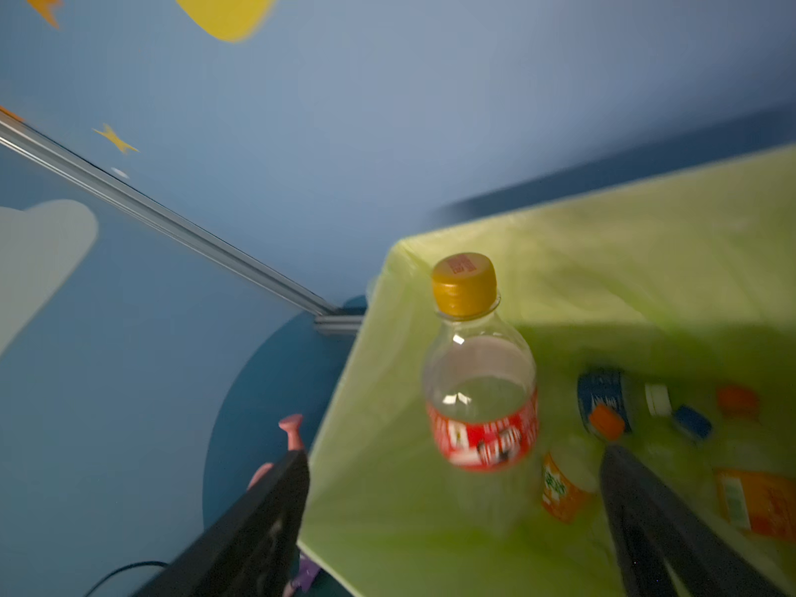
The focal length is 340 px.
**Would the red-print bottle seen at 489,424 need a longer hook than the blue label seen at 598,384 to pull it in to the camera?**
No.

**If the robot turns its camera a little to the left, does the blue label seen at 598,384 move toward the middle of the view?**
No.

